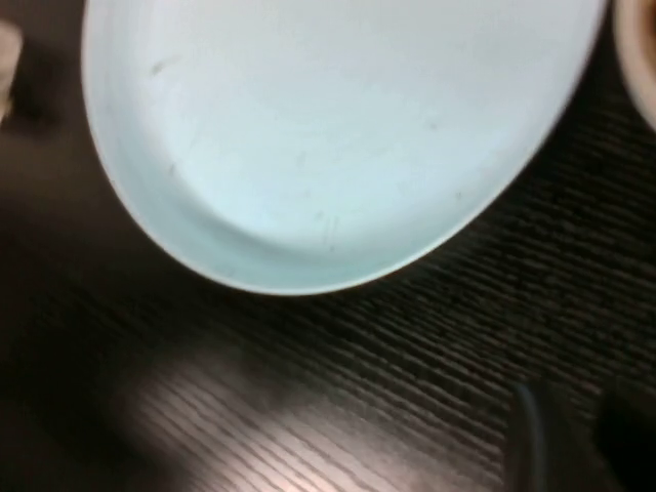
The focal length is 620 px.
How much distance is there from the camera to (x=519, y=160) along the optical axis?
18.7cm

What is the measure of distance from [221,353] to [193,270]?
36 millimetres

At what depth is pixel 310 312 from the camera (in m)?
0.228

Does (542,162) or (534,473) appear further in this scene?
(542,162)

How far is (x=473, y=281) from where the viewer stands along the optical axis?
202mm

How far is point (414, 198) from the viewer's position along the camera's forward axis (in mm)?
209

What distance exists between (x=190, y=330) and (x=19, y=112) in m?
0.144

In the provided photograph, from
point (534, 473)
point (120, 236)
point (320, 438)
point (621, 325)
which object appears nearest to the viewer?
point (534, 473)

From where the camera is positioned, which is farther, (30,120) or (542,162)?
(30,120)

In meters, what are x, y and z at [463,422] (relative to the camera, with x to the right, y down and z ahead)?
(0.044, 0.053, 0.202)

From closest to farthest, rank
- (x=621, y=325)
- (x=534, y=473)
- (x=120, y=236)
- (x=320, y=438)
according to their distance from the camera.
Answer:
(x=534, y=473), (x=621, y=325), (x=320, y=438), (x=120, y=236)

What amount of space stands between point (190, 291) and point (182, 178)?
0.046 m

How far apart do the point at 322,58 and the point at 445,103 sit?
0.051 m

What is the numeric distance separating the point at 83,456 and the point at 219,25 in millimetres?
192

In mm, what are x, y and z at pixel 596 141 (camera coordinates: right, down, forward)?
(81, -35, 188)

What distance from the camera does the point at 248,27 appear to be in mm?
242

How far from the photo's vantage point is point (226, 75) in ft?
0.808

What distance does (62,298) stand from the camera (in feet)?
0.932

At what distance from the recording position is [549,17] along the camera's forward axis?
0.192 m

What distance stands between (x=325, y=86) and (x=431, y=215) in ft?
0.211

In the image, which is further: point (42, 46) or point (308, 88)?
point (42, 46)

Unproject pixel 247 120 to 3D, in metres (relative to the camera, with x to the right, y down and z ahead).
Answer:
(-0.030, -0.054, 0.241)

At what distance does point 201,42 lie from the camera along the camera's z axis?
252 mm
